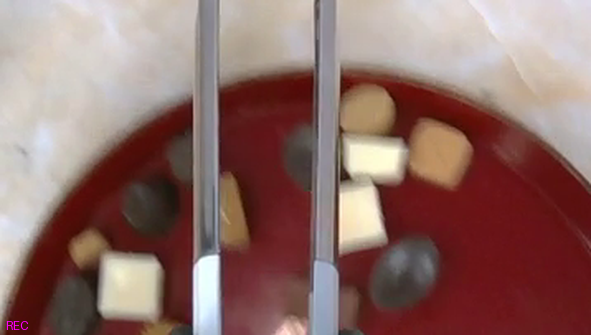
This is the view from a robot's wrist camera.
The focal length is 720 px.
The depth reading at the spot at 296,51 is 359 mm.
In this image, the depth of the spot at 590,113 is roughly 339 mm.
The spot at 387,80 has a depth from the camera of 329 mm.
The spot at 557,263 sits 325 mm from the camera.
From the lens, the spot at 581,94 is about 341 mm away.
